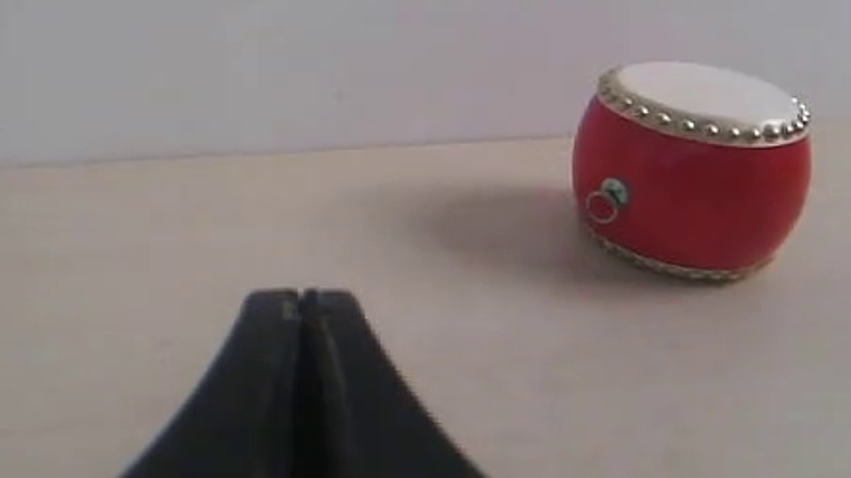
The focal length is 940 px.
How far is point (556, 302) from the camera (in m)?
0.55
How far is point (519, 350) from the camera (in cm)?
50.2
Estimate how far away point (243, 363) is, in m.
0.10
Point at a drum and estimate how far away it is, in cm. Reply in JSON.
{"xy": [692, 171], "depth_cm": 53.5}
